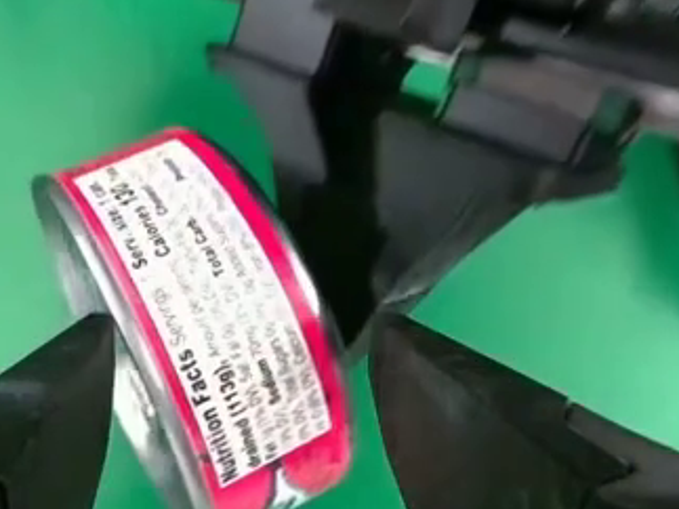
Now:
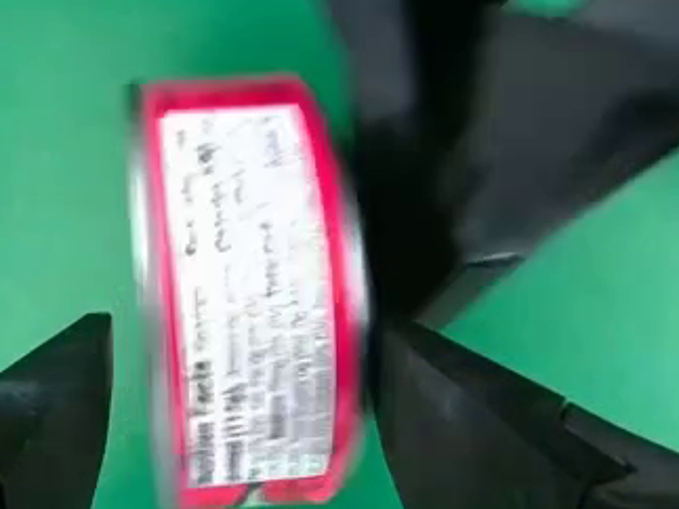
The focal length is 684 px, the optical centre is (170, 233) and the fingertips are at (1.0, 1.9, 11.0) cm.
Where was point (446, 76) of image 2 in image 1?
[347, 154]
